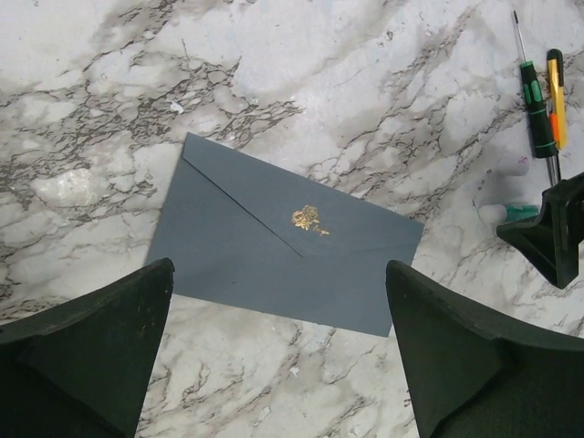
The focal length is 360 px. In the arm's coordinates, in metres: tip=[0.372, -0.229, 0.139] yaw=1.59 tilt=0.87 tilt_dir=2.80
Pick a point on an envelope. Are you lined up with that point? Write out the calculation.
Envelope: pixel (258, 237)
Spot straight below the gripper: (221, 238)
Gap right in the picture ≈ 0.028 m
Gap up in the picture ≈ -0.001 m
Picture right, in the arm's axes = (cos(yaw), sin(yaw)) = (cos(1.59), sin(1.59)) = (-0.019, 1.000)
Picture up, in the arm's axes = (-sin(yaw), cos(yaw)) = (-1.000, -0.019)
Move = gap right × picture right + gap up × picture up = 0.028 × (-0.019, 1.000) + (-0.001) × (-1.000, -0.019) = (0.000, 0.028) m
New position = tip + move = (0.372, -0.229) + (0.000, 0.028) = (0.372, -0.201) m
Distance to move = √(0.000² + 0.028²) = 0.028 m
Lined up (within 0.02 m)? 0.028 ≥ 0.02, so no
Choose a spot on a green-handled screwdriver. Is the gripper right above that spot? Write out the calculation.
Green-handled screwdriver: pixel (540, 128)
Spot straight below the gripper: (221, 238)
Gap right in the picture ≈ 0.323 m
Gap up in the picture ≈ 0.100 m
Picture right, in the arm's axes = (cos(yaw), sin(yaw)) = (cos(1.59), sin(1.59)) = (-0.019, 1.000)
Picture up, in the arm's axes = (-sin(yaw), cos(yaw)) = (-1.000, -0.019)
Move = gap right × picture right + gap up × picture up = 0.323 × (-0.019, 1.000) + 0.100 × (-1.000, -0.019) = (-0.106, 0.321) m
New position = tip + move = (0.372, -0.229) + (-0.106, 0.321) = (0.266, 0.092) m
Distance to move = √((-0.106)² + 0.321²) = 0.338 m
Lined up (within 0.02 m)? 0.338 ≥ 0.02, so no
